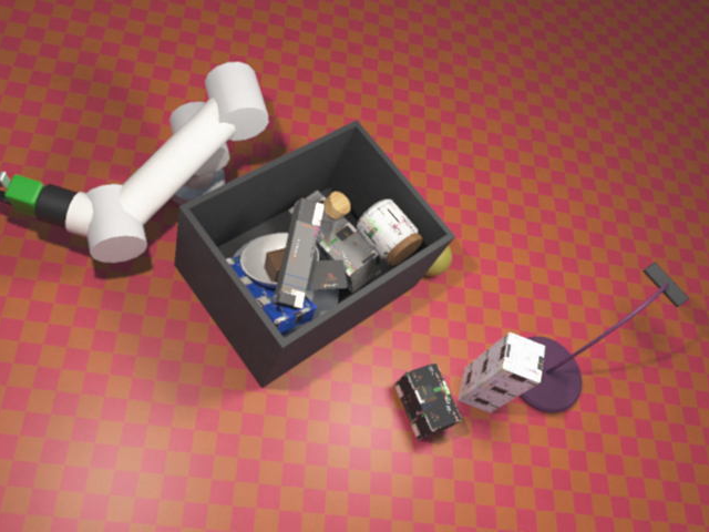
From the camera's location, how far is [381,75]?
1714mm

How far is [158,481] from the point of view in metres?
1.150

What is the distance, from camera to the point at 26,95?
4.651ft

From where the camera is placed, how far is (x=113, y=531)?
1.098 m

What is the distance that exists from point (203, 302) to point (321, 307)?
0.763ft

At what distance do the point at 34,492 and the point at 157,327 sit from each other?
343 millimetres

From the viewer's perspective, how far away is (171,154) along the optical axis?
116.9cm

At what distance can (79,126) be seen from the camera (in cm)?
141.8

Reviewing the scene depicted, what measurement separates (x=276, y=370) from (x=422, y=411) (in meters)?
0.279

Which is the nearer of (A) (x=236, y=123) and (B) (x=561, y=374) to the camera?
(A) (x=236, y=123)

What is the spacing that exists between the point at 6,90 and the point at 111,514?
0.896m

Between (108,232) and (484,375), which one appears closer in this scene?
(108,232)

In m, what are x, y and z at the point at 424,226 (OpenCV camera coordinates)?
(0.133, -0.075, 1.313)

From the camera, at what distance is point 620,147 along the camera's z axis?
182.2 centimetres

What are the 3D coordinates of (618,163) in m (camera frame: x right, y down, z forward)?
(0.677, -0.263, 1.794)

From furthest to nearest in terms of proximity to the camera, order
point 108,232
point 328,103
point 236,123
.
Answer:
point 328,103 → point 236,123 → point 108,232

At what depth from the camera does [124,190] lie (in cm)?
115.7

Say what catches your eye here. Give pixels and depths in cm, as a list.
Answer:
- cylinder (337,205): 132.3 cm
- card (327,275): 124.0 cm
- box (298,254): 119.2 cm
